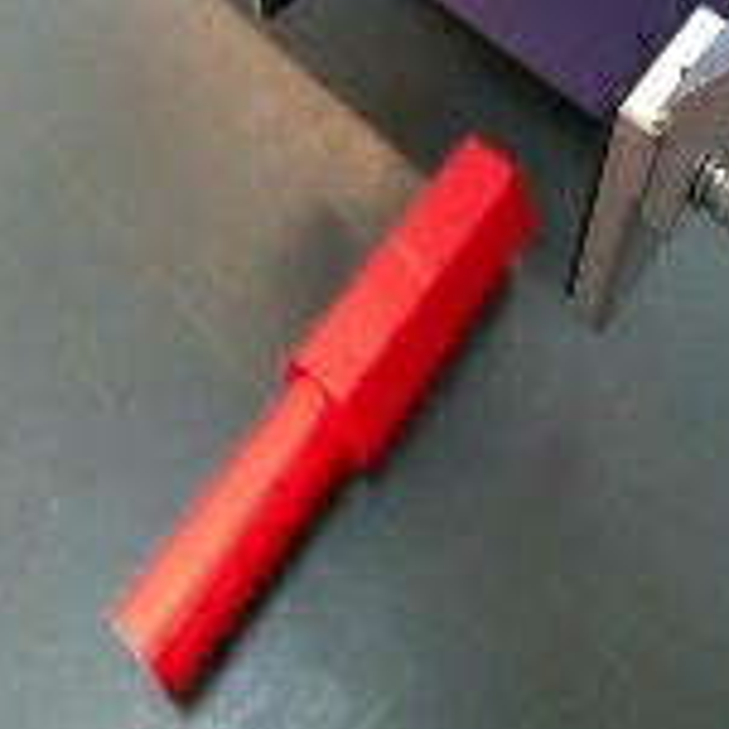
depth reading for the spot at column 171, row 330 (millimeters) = 166
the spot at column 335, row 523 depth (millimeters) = 148
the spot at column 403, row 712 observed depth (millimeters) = 135
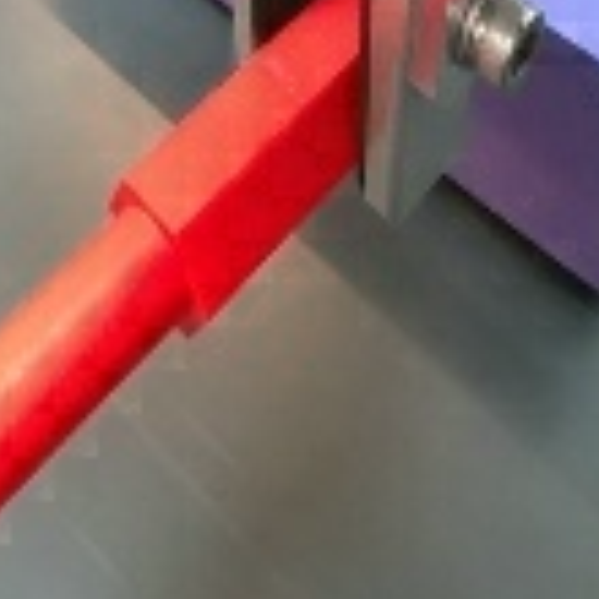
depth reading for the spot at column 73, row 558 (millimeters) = 184
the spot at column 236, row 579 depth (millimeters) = 182
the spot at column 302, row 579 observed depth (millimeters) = 182
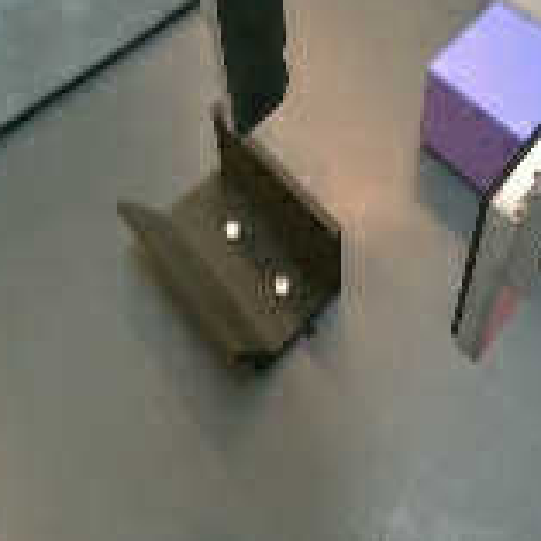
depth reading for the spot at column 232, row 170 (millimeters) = 392
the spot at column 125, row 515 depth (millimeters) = 299
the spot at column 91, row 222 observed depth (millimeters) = 402
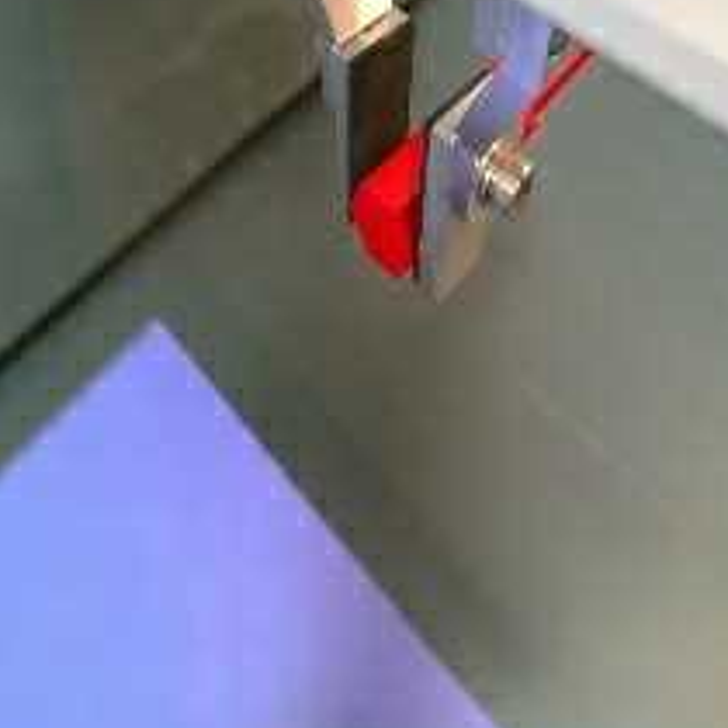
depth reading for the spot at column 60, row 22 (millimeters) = 209
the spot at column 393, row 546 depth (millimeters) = 185
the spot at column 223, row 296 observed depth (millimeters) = 227
